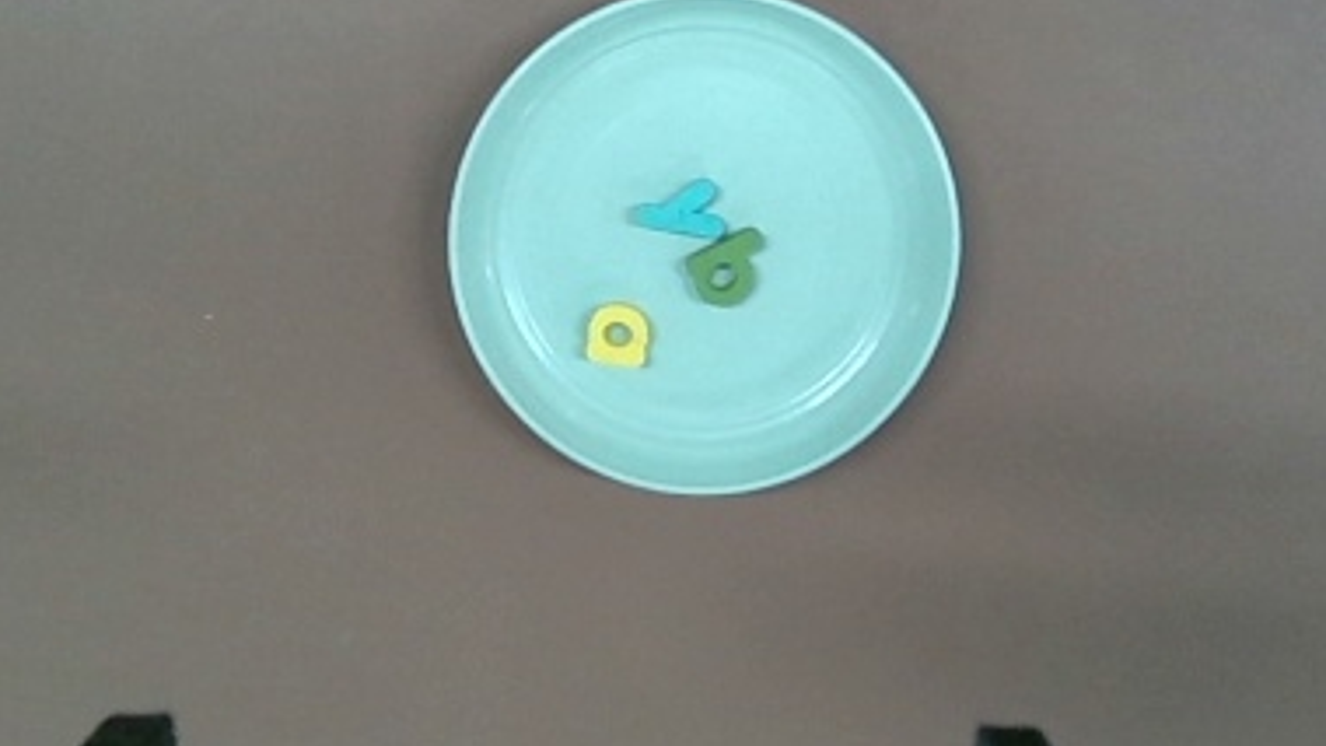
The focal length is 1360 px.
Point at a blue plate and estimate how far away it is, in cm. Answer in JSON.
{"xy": [673, 96], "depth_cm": 53.4}
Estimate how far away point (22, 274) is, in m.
0.554
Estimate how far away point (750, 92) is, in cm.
53.3
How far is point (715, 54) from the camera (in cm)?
52.8
